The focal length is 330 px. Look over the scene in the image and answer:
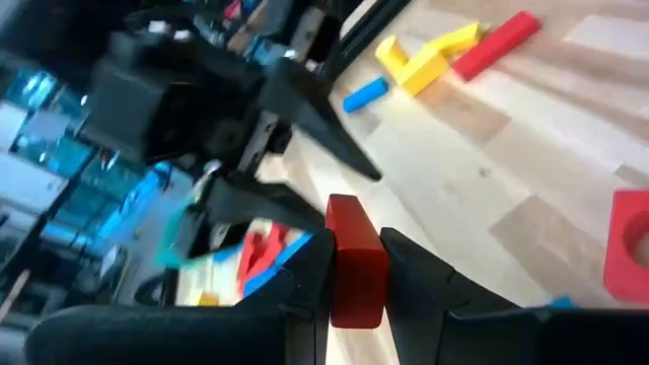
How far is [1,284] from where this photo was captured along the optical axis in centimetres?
279.9

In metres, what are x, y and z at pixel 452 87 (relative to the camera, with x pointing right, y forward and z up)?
(0.149, 0.390, 0.117)

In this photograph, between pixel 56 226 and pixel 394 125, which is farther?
pixel 56 226

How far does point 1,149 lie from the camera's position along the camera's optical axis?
12.056 ft

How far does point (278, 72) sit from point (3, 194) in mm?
5008

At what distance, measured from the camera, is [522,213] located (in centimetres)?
26.0

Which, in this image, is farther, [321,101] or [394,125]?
[394,125]

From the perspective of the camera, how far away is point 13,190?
371.8 cm

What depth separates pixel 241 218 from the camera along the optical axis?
20.1 centimetres

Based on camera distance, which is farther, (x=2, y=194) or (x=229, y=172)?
(x=2, y=194)

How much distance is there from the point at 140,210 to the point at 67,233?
0.819m

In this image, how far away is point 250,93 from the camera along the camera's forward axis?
19.4cm

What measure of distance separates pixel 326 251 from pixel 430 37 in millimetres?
483

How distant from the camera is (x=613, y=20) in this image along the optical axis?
29.0 cm

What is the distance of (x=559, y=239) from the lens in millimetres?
232

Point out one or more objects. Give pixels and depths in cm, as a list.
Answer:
- block (355, 258): 8.8 cm

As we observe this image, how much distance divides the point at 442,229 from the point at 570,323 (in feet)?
0.919

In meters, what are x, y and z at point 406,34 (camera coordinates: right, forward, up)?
(0.128, 0.531, 0.245)
